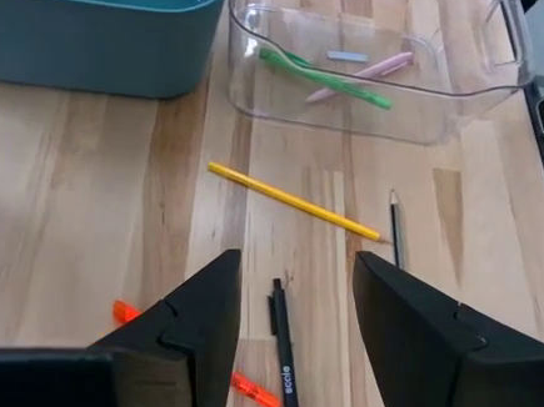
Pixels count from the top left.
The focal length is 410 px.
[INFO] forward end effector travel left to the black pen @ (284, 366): 0.142 meters
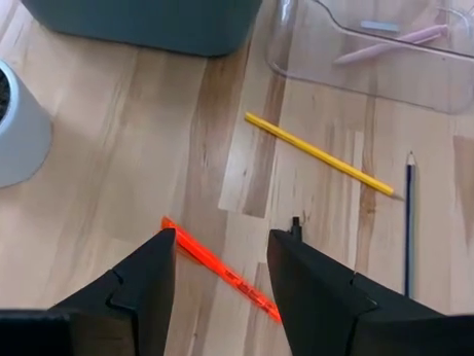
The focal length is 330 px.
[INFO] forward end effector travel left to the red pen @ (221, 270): 0.154 meters
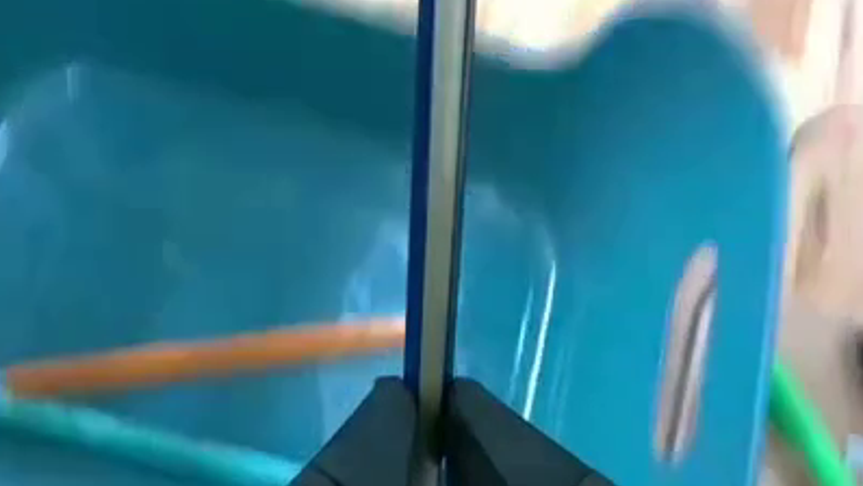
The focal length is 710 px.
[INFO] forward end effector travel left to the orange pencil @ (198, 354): 0.152 meters
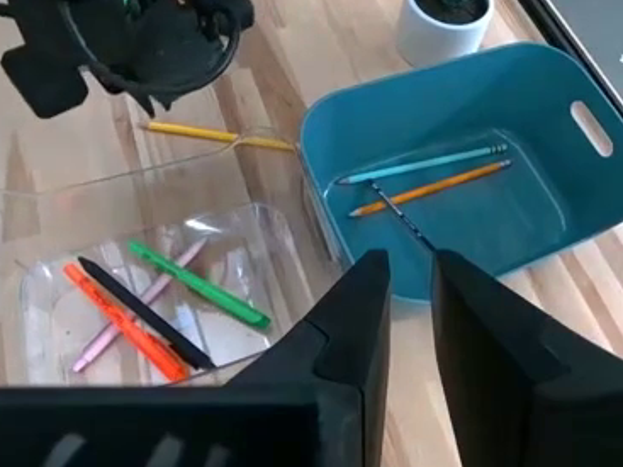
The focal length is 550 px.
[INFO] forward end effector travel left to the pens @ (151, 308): 0.299 meters
